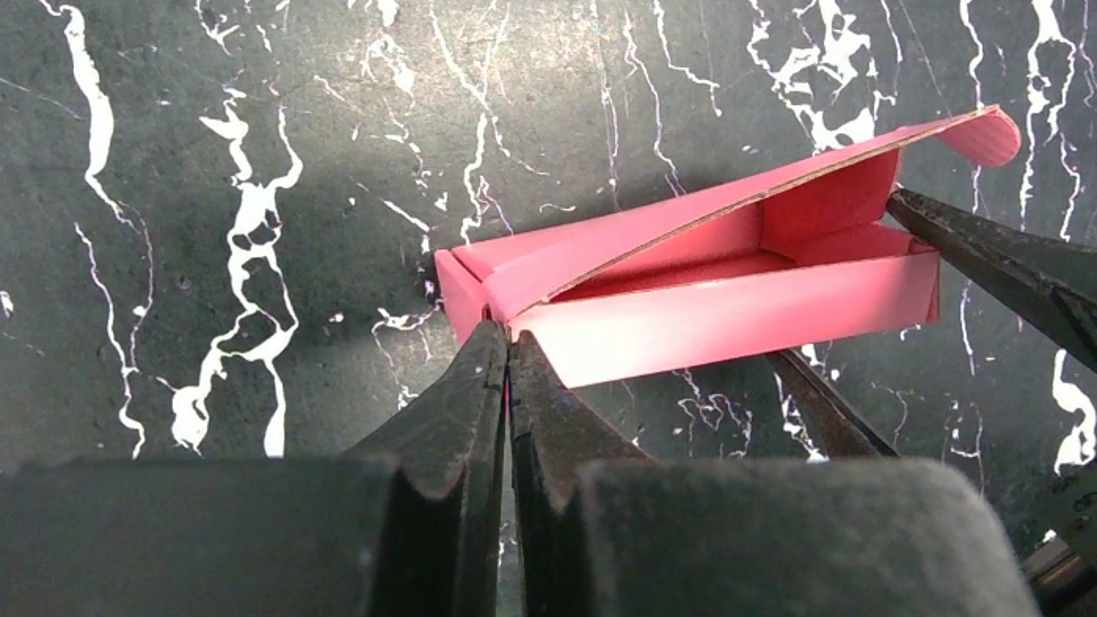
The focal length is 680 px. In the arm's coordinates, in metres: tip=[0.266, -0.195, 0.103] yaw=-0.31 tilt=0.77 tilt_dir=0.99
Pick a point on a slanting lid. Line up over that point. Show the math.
Slanting lid: pixel (559, 262)
Going straight down, the gripper lands at: (460, 295)
Error right in the picture ≈ 0.012 m
Error up in the picture ≈ 0.018 m
Picture right, in the arm's axes = (cos(yaw), sin(yaw)) = (cos(-0.31), sin(-0.31)) = (0.952, -0.305)
Picture up, in the arm's axes = (-sin(yaw), cos(yaw)) = (0.305, 0.952)
Move = error right * picture right + error up * picture up = 0.012 * (0.952, -0.305) + 0.018 * (0.305, 0.952) = (0.017, 0.013) m
Target = tip + move = (0.266, -0.195) + (0.017, 0.013) = (0.283, -0.182) m
Distance to move = sqrt(0.017^2 + 0.013^2) = 0.021 m
Lined up already (within 0.02 m)? 0.021 >= 0.02, so no
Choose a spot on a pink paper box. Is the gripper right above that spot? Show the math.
Pink paper box: pixel (730, 251)
Going straight down, the gripper lands at: (460, 295)
Error right in the picture ≈ 0.097 m
Error up in the picture ≈ 0.010 m
Picture right, in the arm's axes = (cos(yaw), sin(yaw)) = (cos(-0.31), sin(-0.31)) = (0.952, -0.305)
Picture up, in the arm's axes = (-sin(yaw), cos(yaw)) = (0.305, 0.952)
Move = error right * picture right + error up * picture up = 0.097 * (0.952, -0.305) + 0.010 * (0.305, 0.952) = (0.095, -0.020) m
Target = tip + move = (0.266, -0.195) + (0.095, -0.020) = (0.361, -0.215) m
Distance to move = sqrt(0.095^2 + (-0.020)^2) = 0.097 m
Lined up (within 0.02 m)? 0.097 >= 0.02, so no
